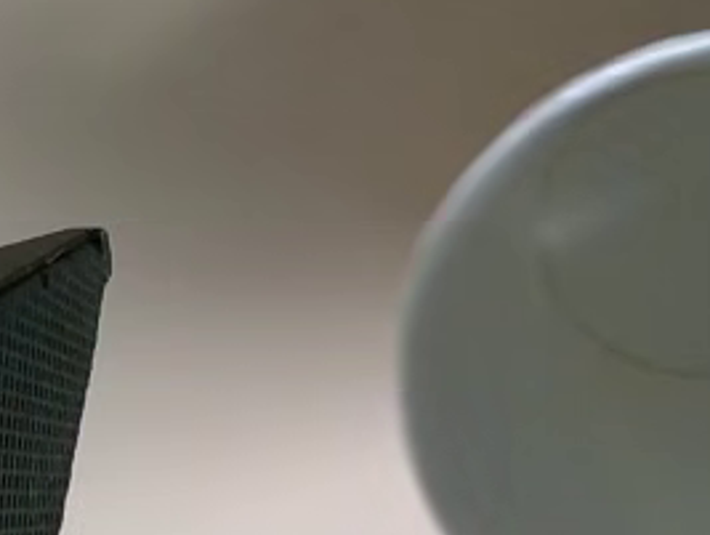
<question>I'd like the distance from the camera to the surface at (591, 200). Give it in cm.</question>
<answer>17.4</answer>
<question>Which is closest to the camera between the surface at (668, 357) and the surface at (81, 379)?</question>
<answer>surface at (81, 379)</answer>
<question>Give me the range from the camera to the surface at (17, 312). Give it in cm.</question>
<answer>7.9</answer>
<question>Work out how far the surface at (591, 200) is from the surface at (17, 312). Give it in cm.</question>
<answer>11.6</answer>
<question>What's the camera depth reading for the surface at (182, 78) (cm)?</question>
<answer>19.0</answer>
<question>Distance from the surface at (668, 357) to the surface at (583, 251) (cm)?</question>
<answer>2.2</answer>
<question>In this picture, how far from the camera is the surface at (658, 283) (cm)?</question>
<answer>17.4</answer>
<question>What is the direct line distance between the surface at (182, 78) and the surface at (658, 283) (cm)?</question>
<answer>9.1</answer>
